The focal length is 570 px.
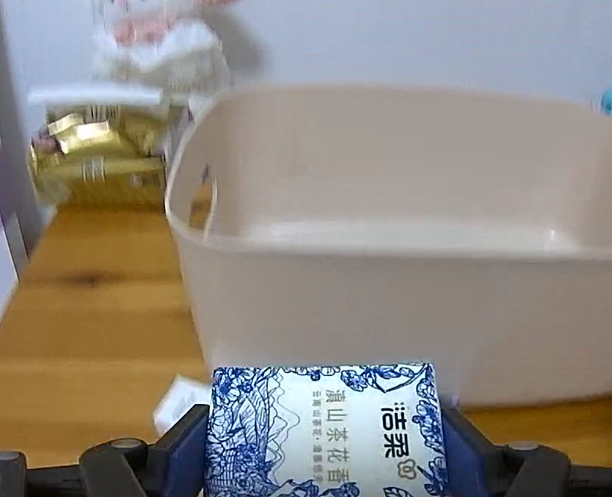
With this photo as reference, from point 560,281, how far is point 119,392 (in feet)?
0.809

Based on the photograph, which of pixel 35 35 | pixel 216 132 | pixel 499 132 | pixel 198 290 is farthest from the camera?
pixel 35 35

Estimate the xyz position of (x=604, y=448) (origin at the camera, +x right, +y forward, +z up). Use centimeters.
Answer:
(16.8, 27.2, -11.2)

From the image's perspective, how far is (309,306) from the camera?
0.802 ft

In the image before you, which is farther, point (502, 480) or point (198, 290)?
point (198, 290)

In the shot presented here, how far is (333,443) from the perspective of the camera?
0.433ft

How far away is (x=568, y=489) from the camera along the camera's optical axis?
8.3 centimetres

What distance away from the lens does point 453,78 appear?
0.674 meters

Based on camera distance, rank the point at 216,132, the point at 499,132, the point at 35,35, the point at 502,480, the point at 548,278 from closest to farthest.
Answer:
the point at 502,480, the point at 548,278, the point at 216,132, the point at 499,132, the point at 35,35

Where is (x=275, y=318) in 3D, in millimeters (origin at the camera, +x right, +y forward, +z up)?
(-14, 251, -31)

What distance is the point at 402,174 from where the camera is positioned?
1.390ft

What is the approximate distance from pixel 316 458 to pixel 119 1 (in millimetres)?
502

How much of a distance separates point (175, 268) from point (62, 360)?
112 mm

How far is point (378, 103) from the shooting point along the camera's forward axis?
15.53 inches

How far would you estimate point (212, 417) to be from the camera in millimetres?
138

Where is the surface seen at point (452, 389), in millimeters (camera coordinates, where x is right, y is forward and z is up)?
(76, 279, -73)

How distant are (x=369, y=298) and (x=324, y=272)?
0.076 ft

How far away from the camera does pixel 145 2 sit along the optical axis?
0.495 meters

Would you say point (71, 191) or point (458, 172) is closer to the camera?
point (458, 172)

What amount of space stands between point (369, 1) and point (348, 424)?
1.929ft

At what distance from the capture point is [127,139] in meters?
0.467

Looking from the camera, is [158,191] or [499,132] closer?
[499,132]

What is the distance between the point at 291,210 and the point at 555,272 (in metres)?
0.244
